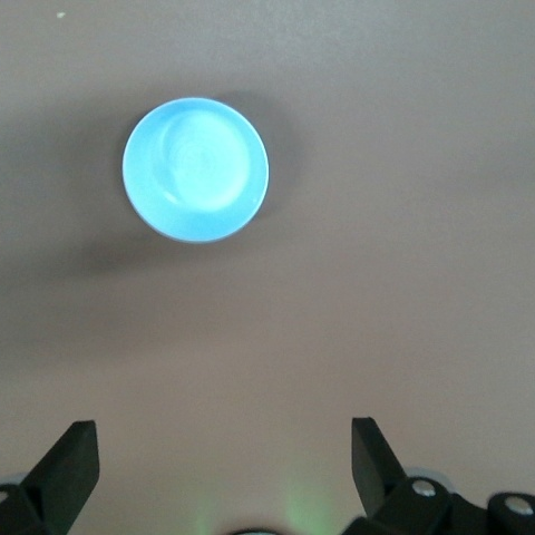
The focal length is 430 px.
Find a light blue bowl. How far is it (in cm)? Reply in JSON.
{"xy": [195, 161], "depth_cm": 39.1}
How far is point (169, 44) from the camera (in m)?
0.350
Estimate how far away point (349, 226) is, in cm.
42.9
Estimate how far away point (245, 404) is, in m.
0.519
